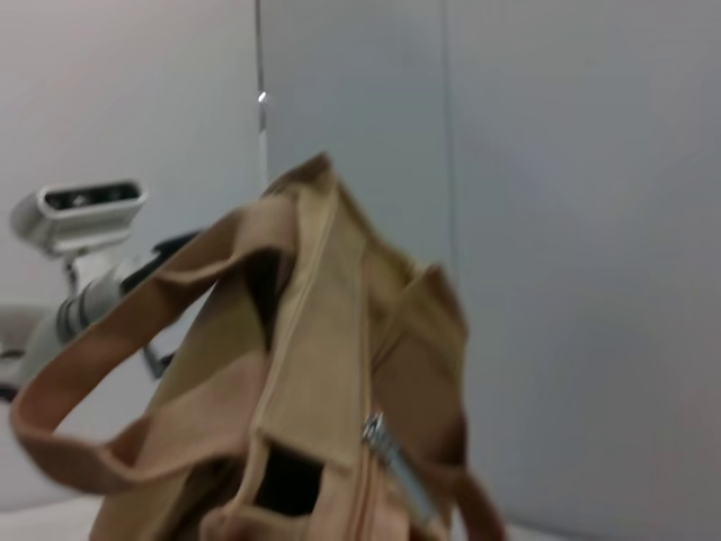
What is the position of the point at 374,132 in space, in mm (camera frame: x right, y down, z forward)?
(8, -185, 906)

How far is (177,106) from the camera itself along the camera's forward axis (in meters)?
1.016

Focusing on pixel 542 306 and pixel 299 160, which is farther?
pixel 299 160

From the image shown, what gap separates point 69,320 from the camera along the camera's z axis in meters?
0.484

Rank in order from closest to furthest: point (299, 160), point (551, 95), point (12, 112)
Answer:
1. point (551, 95)
2. point (12, 112)
3. point (299, 160)

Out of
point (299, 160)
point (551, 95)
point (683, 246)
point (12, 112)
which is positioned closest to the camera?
point (683, 246)

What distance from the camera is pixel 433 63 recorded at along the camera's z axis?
32.30 inches

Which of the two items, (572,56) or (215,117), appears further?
(215,117)

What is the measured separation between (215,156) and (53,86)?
241mm

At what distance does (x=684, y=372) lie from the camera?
597 millimetres

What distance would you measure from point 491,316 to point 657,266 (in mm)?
196

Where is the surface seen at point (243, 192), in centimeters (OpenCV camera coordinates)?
(-19.7, -12.6, 108.1)

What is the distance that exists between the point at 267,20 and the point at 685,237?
75.9 cm

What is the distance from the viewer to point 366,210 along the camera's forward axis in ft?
3.016

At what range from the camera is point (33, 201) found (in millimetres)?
468

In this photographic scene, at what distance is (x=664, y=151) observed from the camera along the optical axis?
60.6 cm

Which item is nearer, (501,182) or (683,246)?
(683,246)

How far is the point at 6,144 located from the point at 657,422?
31.84 inches

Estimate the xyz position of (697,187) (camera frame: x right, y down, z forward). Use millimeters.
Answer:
(279, -71, 584)

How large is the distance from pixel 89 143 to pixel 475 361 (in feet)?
1.936

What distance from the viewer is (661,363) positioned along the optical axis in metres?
0.612

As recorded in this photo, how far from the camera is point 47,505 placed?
33.84 inches

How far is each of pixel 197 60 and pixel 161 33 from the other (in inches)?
2.46
